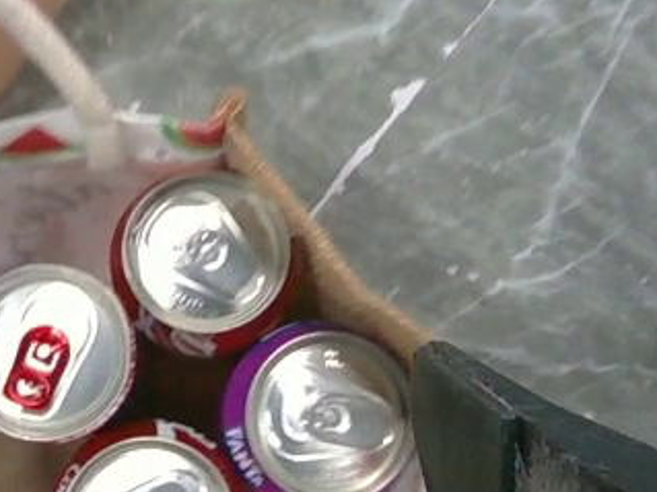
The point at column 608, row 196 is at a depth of 42.9 cm.
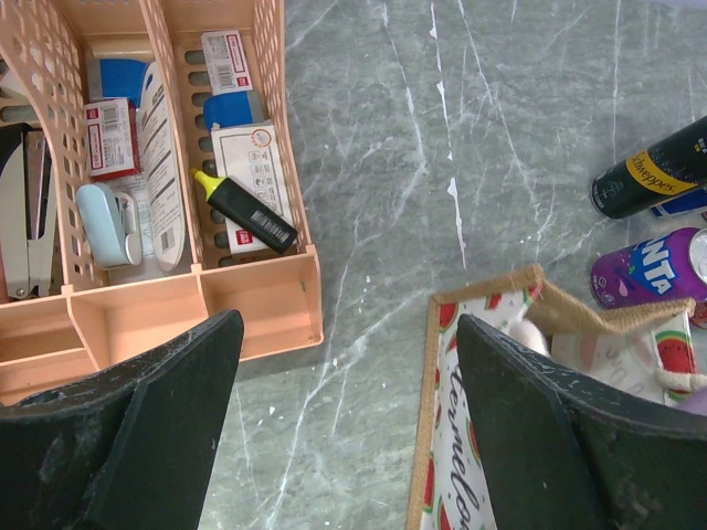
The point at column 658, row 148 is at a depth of 39.8 cm.
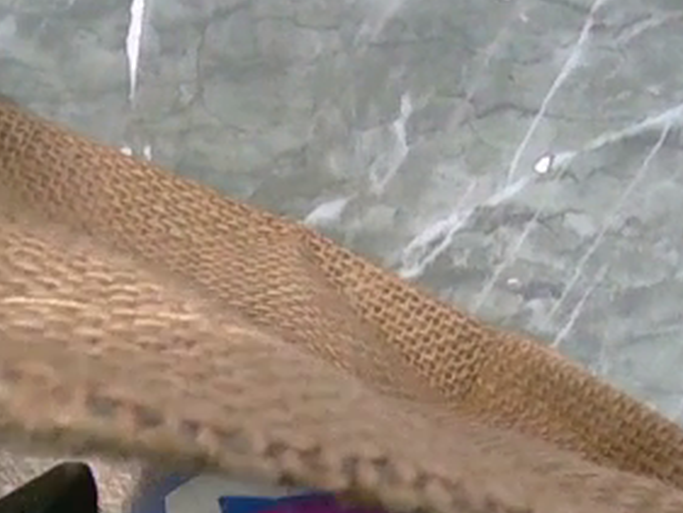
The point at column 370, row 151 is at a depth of 19.5 cm.
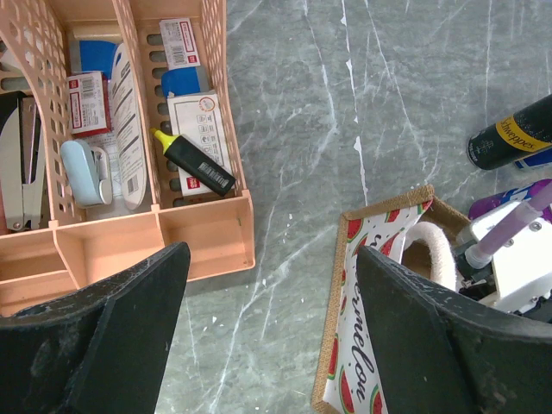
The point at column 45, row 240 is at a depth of 28.2 cm.
